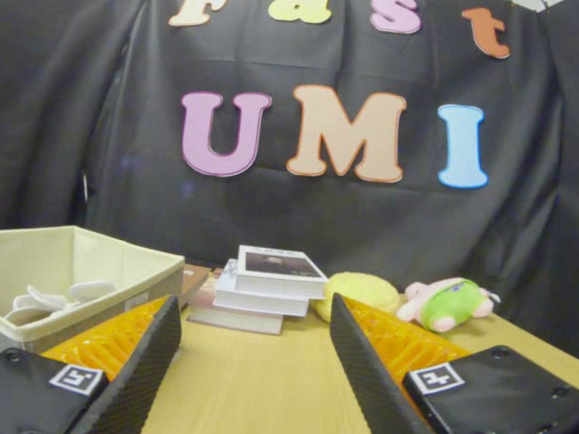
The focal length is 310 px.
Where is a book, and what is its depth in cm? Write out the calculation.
Position in the image: (277, 272)
Opposite edges: (236, 268), (326, 278)
Span in the image = √((326 − 236)² + (278 − 268)²) = 91 px
Real span ≈ 16.7 cm
Depth = focal length × real span / span in the image = 310 × 16.7 / 91 = 56.9 cm
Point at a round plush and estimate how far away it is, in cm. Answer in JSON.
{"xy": [358, 286], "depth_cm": 54.6}
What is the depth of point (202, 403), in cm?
27.6
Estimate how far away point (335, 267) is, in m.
0.928
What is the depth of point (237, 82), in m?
0.981
